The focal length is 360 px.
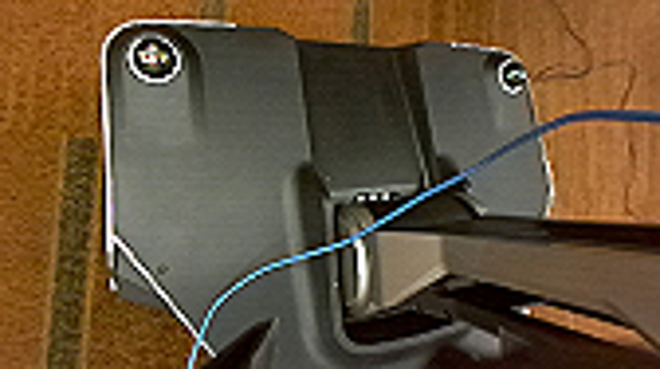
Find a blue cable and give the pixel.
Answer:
(390, 217)

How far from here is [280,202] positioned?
419mm

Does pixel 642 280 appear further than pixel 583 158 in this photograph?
No

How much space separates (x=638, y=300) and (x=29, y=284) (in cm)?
78.0

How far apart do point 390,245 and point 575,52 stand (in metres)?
1.144

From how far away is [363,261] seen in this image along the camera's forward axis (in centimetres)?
37.5

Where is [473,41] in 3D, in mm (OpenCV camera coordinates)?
(388, -389, 963)

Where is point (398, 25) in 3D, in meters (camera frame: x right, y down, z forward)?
(0.169, -0.392, 0.876)

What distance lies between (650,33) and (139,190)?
1689 millimetres

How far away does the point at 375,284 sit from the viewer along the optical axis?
369 mm

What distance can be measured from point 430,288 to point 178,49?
1.213 feet

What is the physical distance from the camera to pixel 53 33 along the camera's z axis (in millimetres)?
618

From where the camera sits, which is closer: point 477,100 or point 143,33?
point 143,33

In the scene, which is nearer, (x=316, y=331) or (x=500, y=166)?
(x=316, y=331)

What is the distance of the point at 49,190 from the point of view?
23.77 inches

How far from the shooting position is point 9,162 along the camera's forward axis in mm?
596

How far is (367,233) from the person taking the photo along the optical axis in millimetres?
373

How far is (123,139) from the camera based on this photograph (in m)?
0.379
